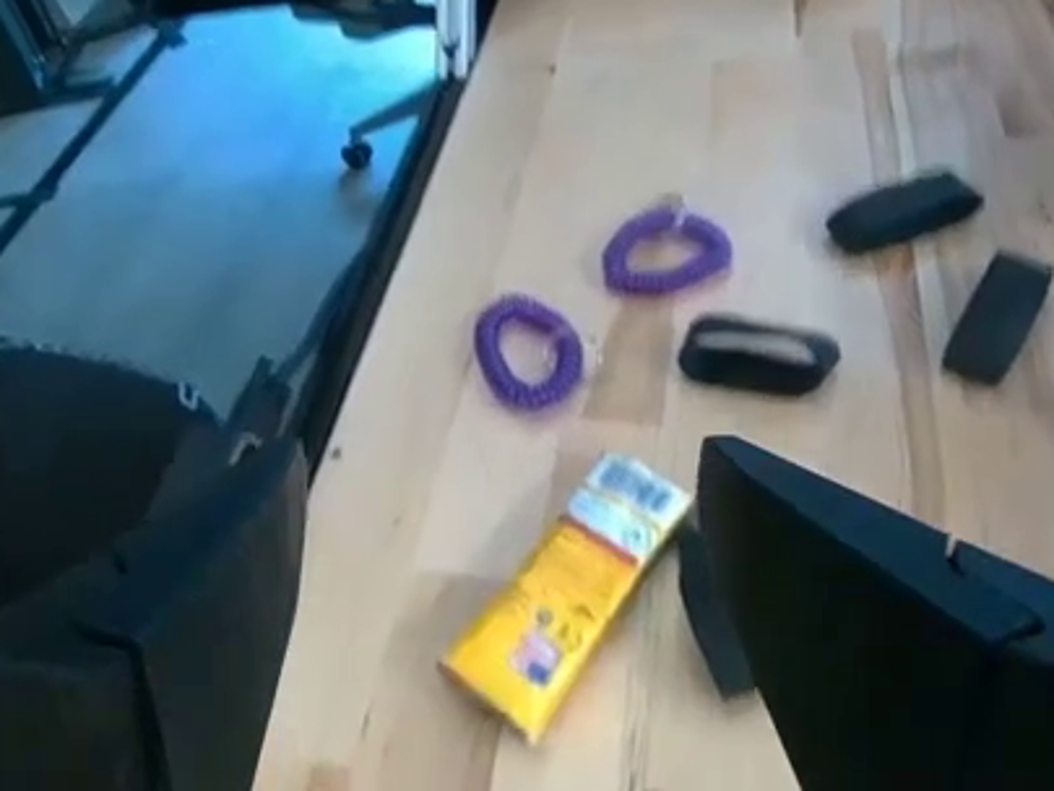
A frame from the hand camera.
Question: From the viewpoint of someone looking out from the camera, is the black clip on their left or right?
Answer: right

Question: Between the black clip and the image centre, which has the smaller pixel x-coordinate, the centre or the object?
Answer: the centre

